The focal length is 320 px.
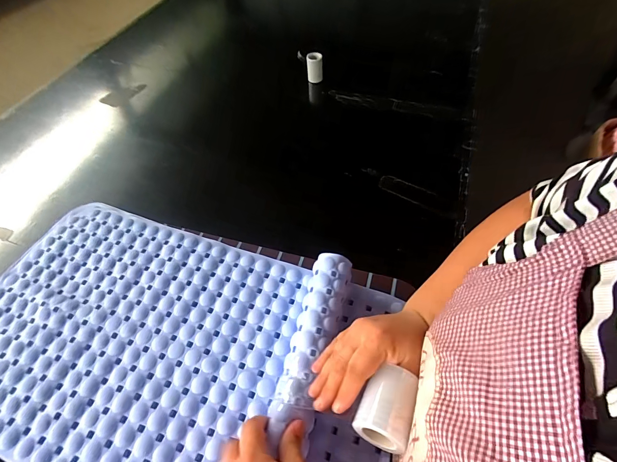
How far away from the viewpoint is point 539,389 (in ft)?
0.604

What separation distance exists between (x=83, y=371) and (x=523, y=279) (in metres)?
0.542

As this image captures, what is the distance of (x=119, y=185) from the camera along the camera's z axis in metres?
0.725

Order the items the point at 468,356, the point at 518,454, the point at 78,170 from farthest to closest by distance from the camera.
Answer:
the point at 78,170 → the point at 468,356 → the point at 518,454

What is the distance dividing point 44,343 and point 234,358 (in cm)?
28.8

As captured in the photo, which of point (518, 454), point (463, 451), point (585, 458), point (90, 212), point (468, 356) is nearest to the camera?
point (585, 458)

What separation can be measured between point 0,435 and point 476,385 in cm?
56.1

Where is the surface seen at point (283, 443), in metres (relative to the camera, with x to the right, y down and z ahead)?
(-0.025, 0.217, 0.326)

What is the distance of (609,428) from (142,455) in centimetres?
44.8

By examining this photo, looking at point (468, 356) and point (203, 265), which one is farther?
point (203, 265)

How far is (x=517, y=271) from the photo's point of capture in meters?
0.251

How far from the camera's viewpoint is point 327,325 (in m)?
0.409

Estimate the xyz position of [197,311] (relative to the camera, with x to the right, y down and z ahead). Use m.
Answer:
(-0.170, 0.123, 0.486)

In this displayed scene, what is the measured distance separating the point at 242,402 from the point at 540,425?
33.8 cm

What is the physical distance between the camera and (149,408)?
41.0 centimetres

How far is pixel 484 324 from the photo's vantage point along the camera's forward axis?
9.62 inches

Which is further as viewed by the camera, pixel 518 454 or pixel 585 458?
pixel 518 454

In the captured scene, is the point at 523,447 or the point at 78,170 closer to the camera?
the point at 523,447

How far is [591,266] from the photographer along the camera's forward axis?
0.203 m

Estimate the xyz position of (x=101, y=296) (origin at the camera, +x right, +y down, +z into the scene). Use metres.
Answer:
(-0.332, 0.105, 0.510)

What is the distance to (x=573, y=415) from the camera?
0.159 meters

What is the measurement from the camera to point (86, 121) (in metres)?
0.857

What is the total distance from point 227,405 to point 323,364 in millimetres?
148
